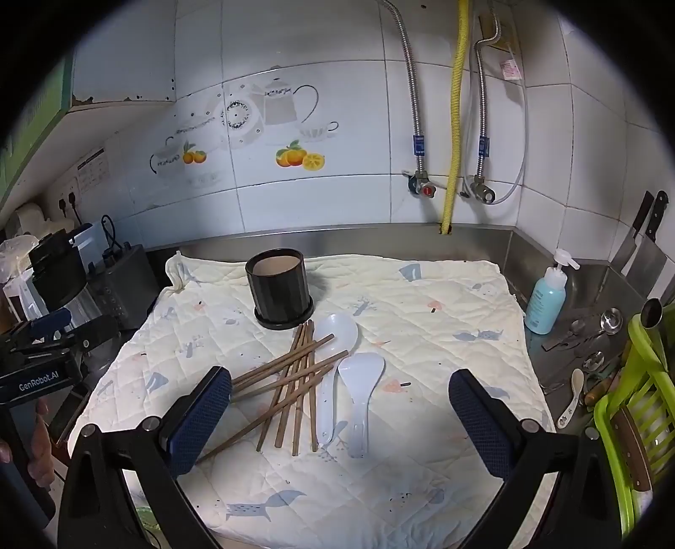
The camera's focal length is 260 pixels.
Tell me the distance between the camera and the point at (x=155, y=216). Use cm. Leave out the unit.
53.2
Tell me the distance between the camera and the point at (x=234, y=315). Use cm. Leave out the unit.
48.8
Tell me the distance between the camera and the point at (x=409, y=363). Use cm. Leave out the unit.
36.5
